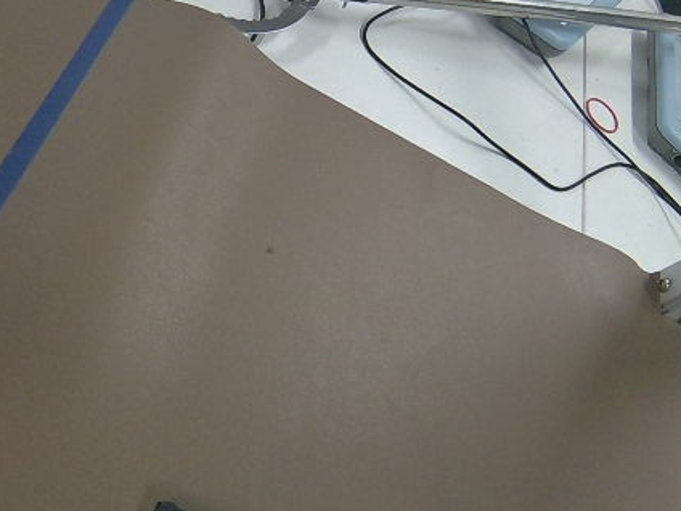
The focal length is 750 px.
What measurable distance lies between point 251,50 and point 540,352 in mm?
230

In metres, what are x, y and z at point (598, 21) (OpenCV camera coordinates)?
(0.253, -0.230, 0.746)

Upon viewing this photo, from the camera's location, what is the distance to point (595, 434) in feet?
1.331

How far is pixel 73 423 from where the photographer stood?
279 mm

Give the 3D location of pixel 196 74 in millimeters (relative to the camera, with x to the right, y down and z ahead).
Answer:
(-75, -95, 385)

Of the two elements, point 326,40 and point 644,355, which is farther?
point 326,40

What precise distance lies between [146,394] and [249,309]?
63mm

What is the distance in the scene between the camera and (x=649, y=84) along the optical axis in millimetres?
831

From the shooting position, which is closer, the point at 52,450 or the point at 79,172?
the point at 52,450

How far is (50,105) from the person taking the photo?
335 mm

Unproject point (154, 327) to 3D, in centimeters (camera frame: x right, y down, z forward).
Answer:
(-7.8, 3.0, 31.2)

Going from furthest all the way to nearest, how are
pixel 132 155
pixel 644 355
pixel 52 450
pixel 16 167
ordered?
pixel 644 355 > pixel 132 155 > pixel 16 167 > pixel 52 450

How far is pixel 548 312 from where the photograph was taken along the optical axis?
43.2 centimetres

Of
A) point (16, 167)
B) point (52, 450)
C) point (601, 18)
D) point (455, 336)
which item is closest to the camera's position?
point (52, 450)

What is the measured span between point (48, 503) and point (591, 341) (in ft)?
1.000

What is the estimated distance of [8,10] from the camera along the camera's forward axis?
13.66 inches

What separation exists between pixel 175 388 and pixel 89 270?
61 millimetres

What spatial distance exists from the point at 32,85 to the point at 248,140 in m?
0.108

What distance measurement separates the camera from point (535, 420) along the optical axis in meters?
0.391

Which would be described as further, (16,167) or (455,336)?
(455,336)

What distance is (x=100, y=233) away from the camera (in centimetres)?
31.9

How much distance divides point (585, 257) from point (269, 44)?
0.942ft

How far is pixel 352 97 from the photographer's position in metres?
0.600
